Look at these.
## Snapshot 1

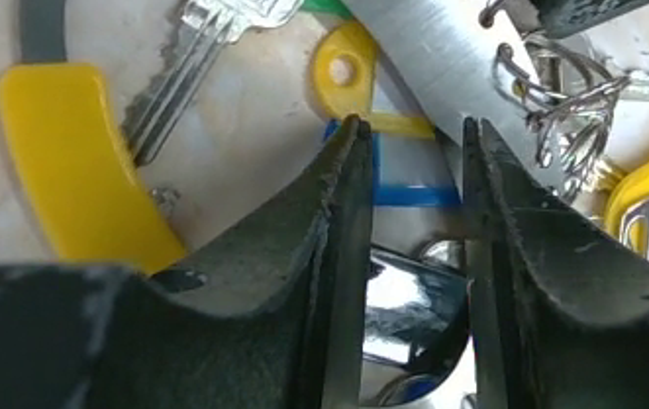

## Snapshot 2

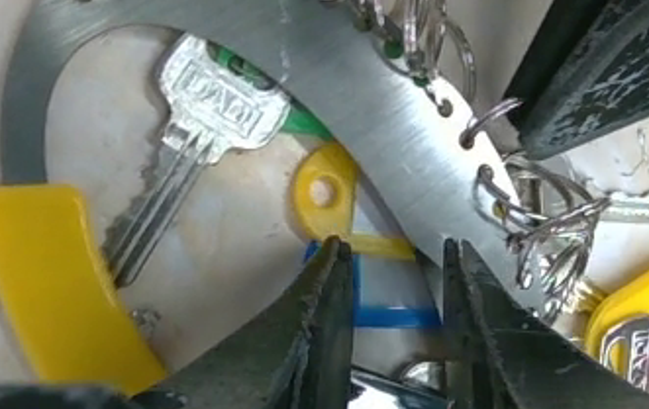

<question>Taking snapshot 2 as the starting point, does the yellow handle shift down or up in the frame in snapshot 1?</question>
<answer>up</answer>
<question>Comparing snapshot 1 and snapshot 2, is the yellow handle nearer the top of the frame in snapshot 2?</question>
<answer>no</answer>
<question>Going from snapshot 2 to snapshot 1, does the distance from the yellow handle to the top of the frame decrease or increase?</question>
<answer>decrease</answer>
